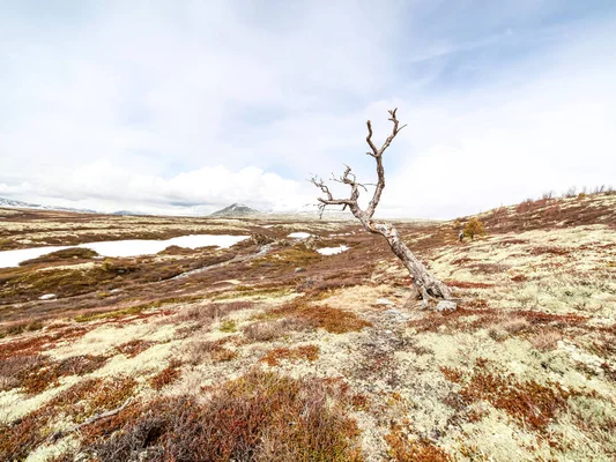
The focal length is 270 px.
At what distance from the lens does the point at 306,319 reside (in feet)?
43.1

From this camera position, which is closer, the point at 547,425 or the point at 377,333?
the point at 547,425

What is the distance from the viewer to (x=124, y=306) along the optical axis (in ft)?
102

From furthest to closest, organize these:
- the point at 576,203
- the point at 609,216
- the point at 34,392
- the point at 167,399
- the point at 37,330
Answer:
the point at 576,203
the point at 609,216
the point at 37,330
the point at 34,392
the point at 167,399

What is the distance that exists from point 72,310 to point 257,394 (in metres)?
39.8

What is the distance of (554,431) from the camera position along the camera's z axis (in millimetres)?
5324

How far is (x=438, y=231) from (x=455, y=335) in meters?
72.7

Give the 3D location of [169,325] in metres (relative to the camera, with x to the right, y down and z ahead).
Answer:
(-7.98, 5.43, 14.77)

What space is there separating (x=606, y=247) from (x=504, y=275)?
8.87 m

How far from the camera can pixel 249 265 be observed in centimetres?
6409

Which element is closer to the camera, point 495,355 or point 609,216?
point 495,355

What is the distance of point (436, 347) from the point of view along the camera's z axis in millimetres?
9332

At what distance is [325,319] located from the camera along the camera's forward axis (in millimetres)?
13167

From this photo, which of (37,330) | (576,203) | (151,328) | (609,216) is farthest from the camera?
(576,203)

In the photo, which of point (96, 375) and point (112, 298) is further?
point (112, 298)

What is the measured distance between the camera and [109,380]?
8218 mm

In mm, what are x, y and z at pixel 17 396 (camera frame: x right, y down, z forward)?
(-8760, 5018, 7535)

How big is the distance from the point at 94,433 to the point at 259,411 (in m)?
3.64

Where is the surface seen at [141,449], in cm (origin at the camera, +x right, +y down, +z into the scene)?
(-331, 435, 508)

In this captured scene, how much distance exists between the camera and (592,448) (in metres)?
4.78

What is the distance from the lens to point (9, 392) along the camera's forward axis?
25.8ft

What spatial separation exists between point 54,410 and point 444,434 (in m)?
9.41

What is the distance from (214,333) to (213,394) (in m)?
6.10
